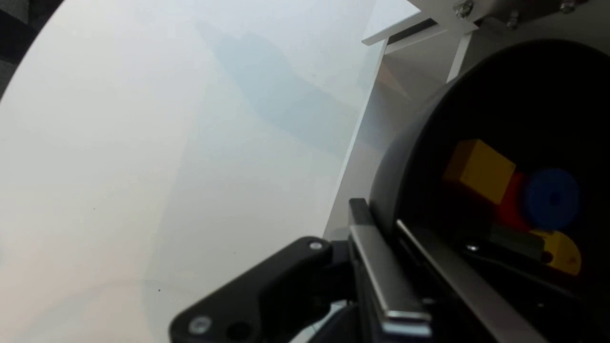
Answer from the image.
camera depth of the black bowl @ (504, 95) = 7.1 inches.
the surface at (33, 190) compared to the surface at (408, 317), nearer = The surface at (408, 317).
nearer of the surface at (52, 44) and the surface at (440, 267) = The surface at (440, 267).
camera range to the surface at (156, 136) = 13.4 inches.
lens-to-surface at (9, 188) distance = 12.2 inches.
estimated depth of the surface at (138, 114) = 13.1 inches.
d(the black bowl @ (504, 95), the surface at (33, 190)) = 14.9 inches.
